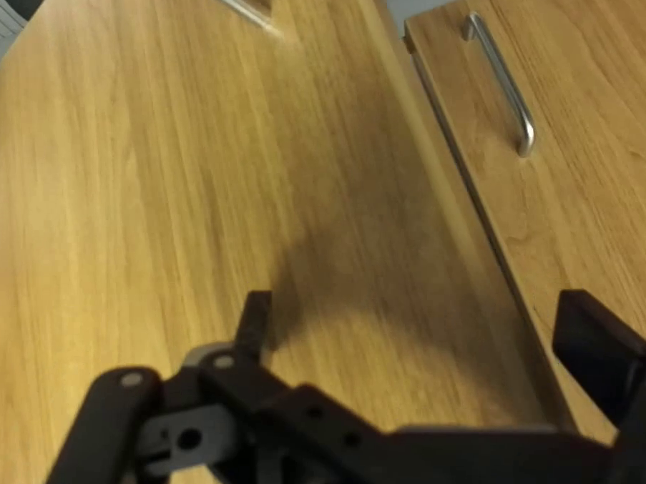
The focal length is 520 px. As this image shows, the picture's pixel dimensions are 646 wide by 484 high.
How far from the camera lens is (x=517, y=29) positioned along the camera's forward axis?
38.6cm

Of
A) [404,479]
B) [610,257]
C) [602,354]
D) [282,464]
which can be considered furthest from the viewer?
[610,257]

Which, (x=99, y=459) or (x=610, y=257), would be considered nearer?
(x=99, y=459)

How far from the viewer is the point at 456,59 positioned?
0.388 metres

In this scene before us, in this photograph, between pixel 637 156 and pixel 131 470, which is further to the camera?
pixel 637 156

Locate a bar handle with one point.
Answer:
[240, 3]

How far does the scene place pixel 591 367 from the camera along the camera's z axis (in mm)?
141

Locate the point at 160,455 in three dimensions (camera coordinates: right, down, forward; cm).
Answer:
(-3.5, 4.5, 11.1)

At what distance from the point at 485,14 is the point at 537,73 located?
0.211ft

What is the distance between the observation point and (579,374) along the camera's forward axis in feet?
0.485

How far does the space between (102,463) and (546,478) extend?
7.2cm

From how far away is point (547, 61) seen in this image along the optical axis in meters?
0.373

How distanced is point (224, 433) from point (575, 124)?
0.328 metres

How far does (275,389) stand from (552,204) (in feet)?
0.945

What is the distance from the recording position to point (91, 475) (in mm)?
83

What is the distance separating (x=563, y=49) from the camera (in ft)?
1.224

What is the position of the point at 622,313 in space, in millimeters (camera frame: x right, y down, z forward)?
(174, 42, 310)

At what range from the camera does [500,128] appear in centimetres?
36.3
